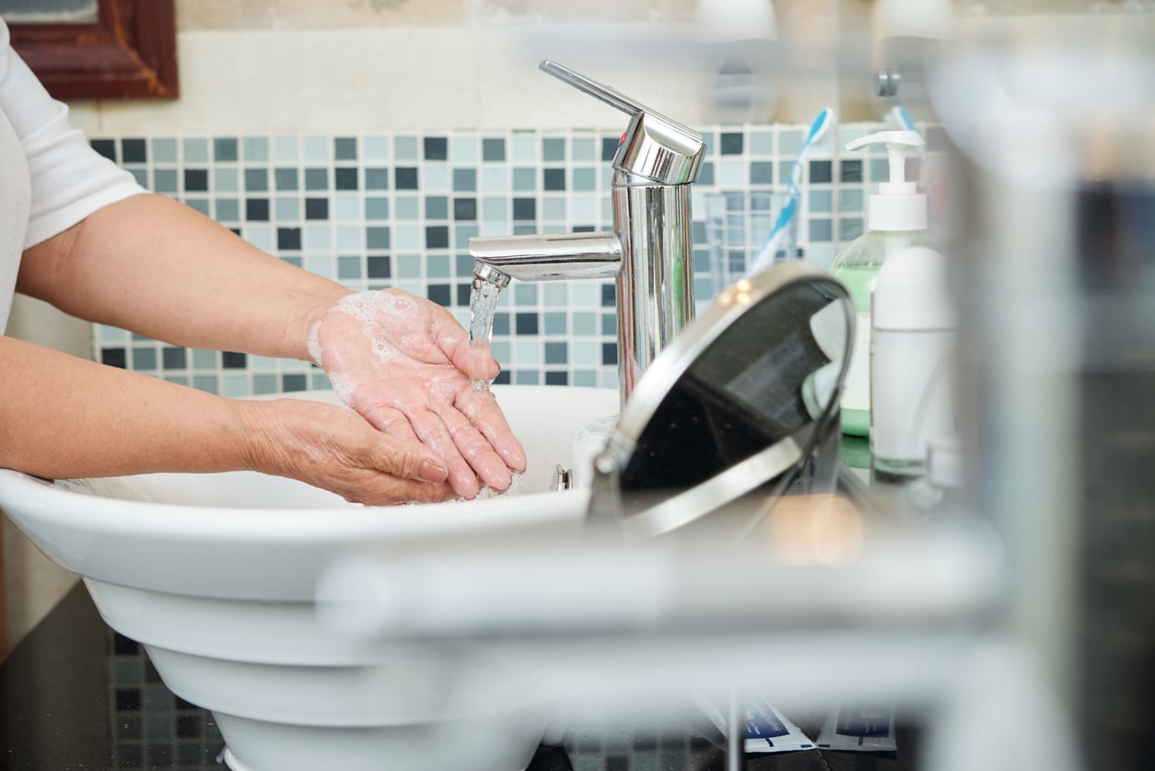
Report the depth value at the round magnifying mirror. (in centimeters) I'd say 73.5 cm.
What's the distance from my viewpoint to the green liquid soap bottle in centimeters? Depth: 105.4 cm.
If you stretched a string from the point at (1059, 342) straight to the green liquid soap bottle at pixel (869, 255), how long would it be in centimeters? It comes to 52.3 cm.
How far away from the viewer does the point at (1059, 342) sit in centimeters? Depth: 53.6 cm.
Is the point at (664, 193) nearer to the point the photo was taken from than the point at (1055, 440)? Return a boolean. false
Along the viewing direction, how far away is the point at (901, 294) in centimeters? It's about 87.0 cm away.
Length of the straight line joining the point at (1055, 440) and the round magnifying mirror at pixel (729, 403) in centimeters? About 21.6 cm.
